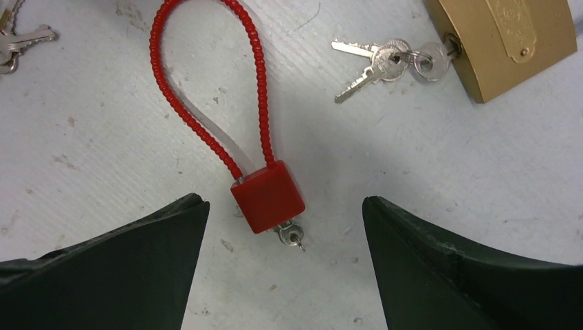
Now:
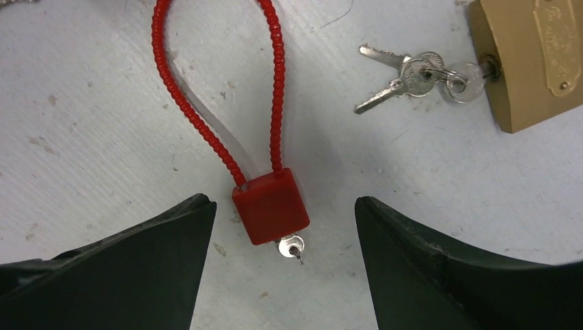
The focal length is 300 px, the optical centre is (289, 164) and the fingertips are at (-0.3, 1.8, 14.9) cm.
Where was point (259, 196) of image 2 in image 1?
[255, 187]
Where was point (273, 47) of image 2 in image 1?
[253, 51]
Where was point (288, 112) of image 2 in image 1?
[274, 108]
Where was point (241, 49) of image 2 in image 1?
[228, 58]
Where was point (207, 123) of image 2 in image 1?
[204, 125]
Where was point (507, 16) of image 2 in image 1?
out of view
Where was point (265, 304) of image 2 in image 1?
[275, 297]
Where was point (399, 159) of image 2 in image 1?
[383, 142]
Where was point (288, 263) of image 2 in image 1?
[292, 253]
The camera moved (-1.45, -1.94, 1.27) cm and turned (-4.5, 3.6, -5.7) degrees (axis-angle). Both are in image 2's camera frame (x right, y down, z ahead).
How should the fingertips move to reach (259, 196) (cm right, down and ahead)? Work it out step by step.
Same point in image 1: (255, 187)
Lens distortion: small
With the camera's turn undone = (255, 187) rotated by (4.5, -3.6, 5.7) degrees = (235, 159)
Disparity in y = 159 - 196 = -37 px
Pixels from centre = 159 - 164 = -5 px
Depth = (focal length * move down - pixels from centre * move ahead) / disparity = (300 * (-1.94) - (-5) * 1.27) / (-37) = (-582 - (-6.35)) / (-37) = -575.65 / (-37) = 15.6 cm
Right of the camera = (x - centre x) * depth / focal length = (259 - 289) * 15.6 / 300 = -1.6 cm
Down from the camera = (y - centre y) * depth / focal length = (196 - 164) * 15.6 / 300 = 1.7 cm
From the fingertips = (right, down, depth) - fingertips = (-1.6, 1.7, 15.6) - (-0.3, 1.8, 14.9) = (-1.3, -0.1, 0.7) cm
Between the fingers? maybe
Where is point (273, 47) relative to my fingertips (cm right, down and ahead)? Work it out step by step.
Same point in image 1: (253, 51)
Lens distortion: small
With the camera's turn undone = (253, 51) rotated by (4.5, -3.6, 5.7) degrees = (245, 18)
Disparity in y = 18 - 47 = -29 px
Pixels from centre = 18 - 164 = -146 px
Depth = (focal length * move down - pixels from centre * move ahead) / disparity = (300 * (-1.94) - (-146) * 1.27) / (-29) = (-582 - (-185.42)) / (-29) = -396.58 / (-29) = 13.7 cm
Right of the camera = (x - centre x) * depth / focal length = (273 - 289) * 13.7 / 300 = -0.7 cm
Down from the camera = (y - centre y) * depth / focal length = (47 - 164) * 13.7 / 300 = -5.3 cm
From the fingertips = (right, down, depth) - fingertips = (-0.7, -5.3, 13.7) - (-0.3, 1.8, 14.9) = (-0.4, -7.1, -1.2) cm
Between the fingers? no
